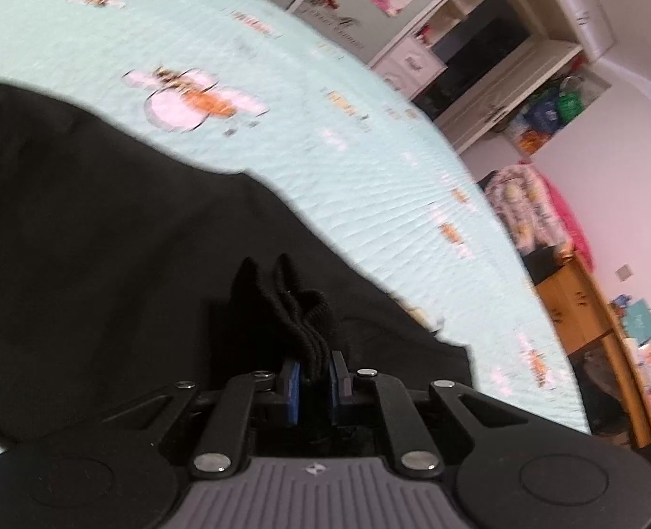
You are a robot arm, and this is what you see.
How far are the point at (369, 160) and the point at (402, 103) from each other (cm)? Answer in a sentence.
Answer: In the real scene, the point at (369, 160) and the point at (402, 103) are separated by 95.8 cm, point to point.
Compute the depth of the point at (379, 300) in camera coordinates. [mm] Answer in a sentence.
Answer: The camera is separated from the point at (379, 300) by 298 mm.
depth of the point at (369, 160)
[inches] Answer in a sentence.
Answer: The distance between the lens and the point at (369, 160) is 23.1 in.
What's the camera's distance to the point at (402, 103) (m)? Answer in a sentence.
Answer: In this image, the depth of the point at (402, 103) is roughly 1.363 m.
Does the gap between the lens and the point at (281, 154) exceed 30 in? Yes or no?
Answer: no
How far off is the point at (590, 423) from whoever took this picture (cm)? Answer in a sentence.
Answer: Relative to the camera, the point at (590, 423) sits at a depth of 120.4 cm.
